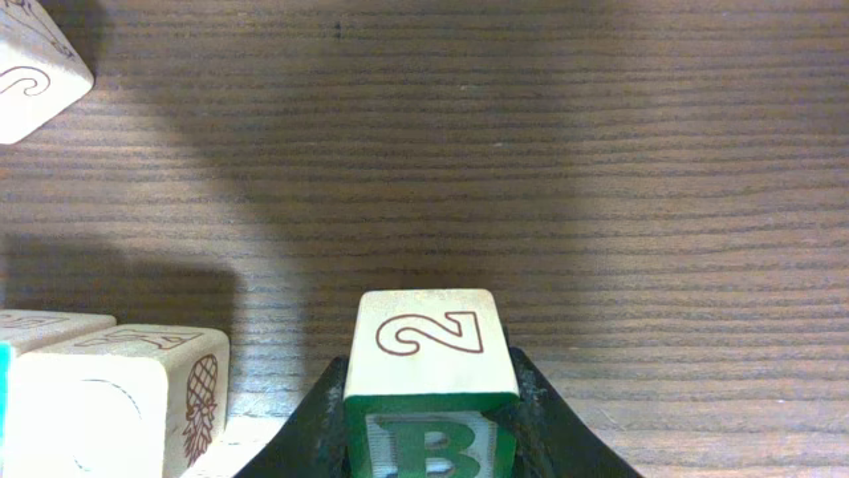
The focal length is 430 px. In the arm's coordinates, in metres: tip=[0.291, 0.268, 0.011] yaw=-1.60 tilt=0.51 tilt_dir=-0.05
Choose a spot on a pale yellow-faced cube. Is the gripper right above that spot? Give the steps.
Pale yellow-faced cube: pixel (45, 75)
Where the gripper would land: (419, 395)
Offset right in the picture ~ -0.089 m
Offset up in the picture ~ 0.073 m
Picture right, in the arm's axes = (cos(yaw), sin(yaw)) = (cos(-1.60), sin(-1.60)) = (-0.029, -1.000)
Picture up, in the arm's axes = (-sin(yaw), cos(yaw)) = (1.000, -0.029)
Move = offset right * picture right + offset up * picture up = -0.089 * (-0.029, -1.000) + 0.073 * (1.000, -0.029) = (0.076, 0.087) m
Target = tip + move = (0.291, 0.268) + (0.076, 0.087) = (0.367, 0.355) m
Length of the move = sqrt(0.076**2 + 0.087**2) = 0.116 m
Lined up (within 0.02 m)? 0.116 >= 0.02, so no
